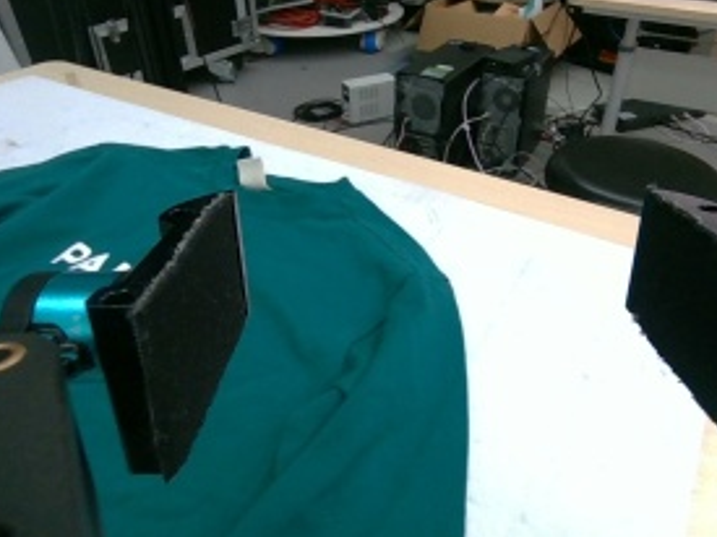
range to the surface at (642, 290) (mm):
110
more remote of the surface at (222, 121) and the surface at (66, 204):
surface at (222, 121)
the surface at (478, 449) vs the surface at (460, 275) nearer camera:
surface at (478, 449)
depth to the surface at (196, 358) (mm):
91
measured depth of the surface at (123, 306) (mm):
75
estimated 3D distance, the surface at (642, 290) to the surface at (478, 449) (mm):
188
